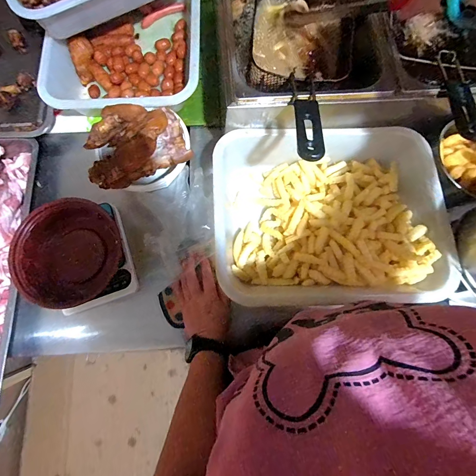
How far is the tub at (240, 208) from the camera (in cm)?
52.6
